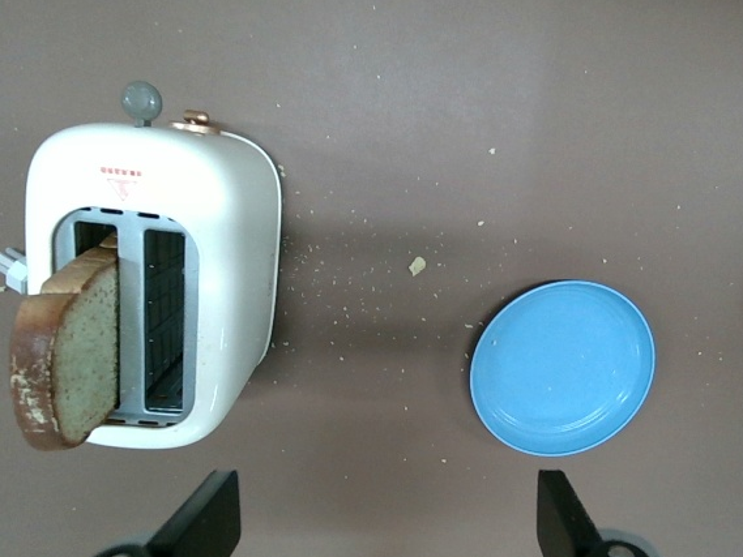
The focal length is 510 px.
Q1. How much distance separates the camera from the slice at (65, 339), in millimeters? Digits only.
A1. 272

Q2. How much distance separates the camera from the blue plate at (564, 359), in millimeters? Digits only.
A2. 540

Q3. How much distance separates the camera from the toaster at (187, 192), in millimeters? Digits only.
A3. 312

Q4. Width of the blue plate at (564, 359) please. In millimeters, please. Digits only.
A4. 200

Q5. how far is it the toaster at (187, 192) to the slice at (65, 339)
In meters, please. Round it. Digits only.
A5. 0.11

